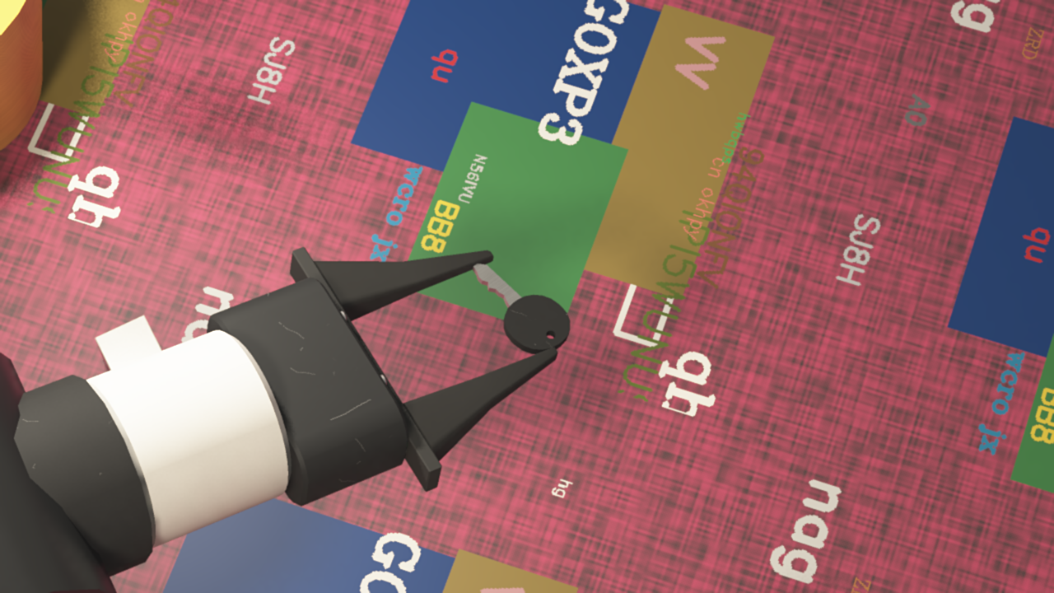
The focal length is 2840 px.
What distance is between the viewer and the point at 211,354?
3.622 feet

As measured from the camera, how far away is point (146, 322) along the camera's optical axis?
1.35m

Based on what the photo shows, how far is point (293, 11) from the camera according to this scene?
1450mm

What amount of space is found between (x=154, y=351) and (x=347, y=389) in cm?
25.1

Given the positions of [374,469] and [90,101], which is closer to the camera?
[374,469]

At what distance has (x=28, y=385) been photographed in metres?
1.37

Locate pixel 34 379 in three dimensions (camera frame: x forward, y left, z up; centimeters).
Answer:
(137.0, 23.8, -4.0)

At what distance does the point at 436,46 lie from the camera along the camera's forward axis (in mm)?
1441

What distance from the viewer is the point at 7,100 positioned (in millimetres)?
1374

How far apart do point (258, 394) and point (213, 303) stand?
0.29 meters

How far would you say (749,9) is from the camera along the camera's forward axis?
1.45 m

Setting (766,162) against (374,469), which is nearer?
(374,469)

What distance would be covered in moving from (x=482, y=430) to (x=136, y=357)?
16.8 cm

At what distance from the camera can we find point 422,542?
133.4 centimetres

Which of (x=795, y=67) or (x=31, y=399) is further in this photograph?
(x=795, y=67)

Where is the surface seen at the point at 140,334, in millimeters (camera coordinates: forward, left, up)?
(1351, 184, -18)

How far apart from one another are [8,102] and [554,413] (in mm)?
305
